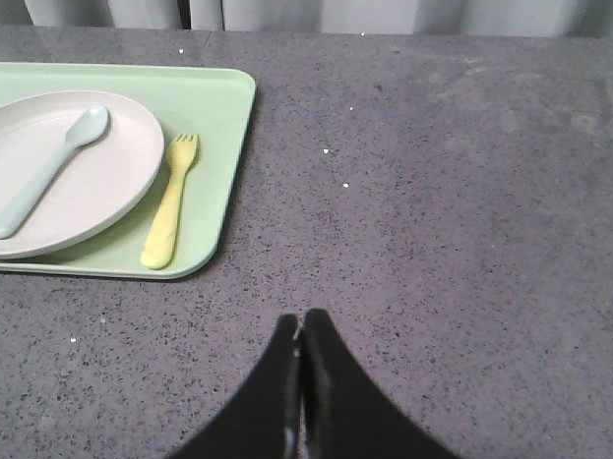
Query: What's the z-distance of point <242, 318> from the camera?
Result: 0.334 meters.
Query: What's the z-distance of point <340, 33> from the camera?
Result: 0.582 meters.
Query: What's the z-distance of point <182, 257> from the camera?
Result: 0.363 meters.
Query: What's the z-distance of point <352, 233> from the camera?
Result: 0.382 meters.
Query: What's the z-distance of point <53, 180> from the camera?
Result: 0.413 meters.
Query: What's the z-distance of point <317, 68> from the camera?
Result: 0.535 meters.
